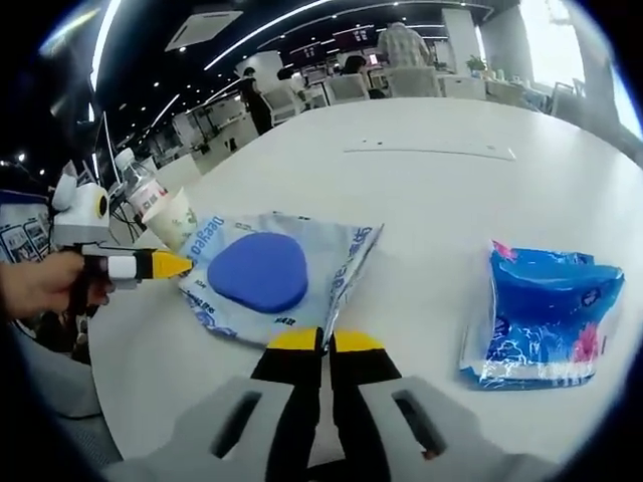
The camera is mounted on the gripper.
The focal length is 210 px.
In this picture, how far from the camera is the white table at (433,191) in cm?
Roughly 20.5 centimetres

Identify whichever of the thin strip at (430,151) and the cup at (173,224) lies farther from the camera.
The thin strip

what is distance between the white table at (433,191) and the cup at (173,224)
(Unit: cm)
Roughly 29.8 centimetres

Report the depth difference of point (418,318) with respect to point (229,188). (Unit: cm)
Roughly -26.4 centimetres

